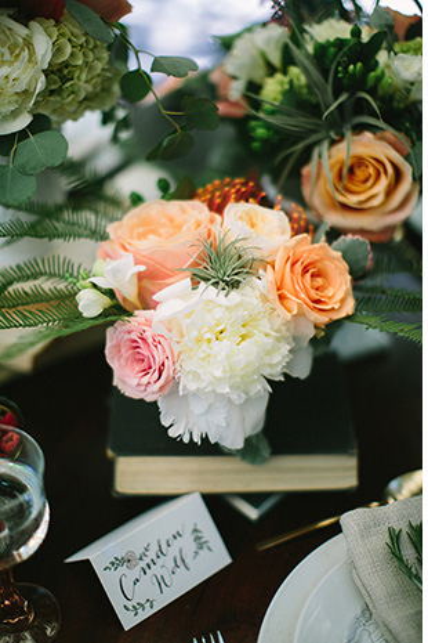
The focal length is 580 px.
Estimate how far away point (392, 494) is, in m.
0.683
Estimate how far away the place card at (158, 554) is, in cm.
59.7
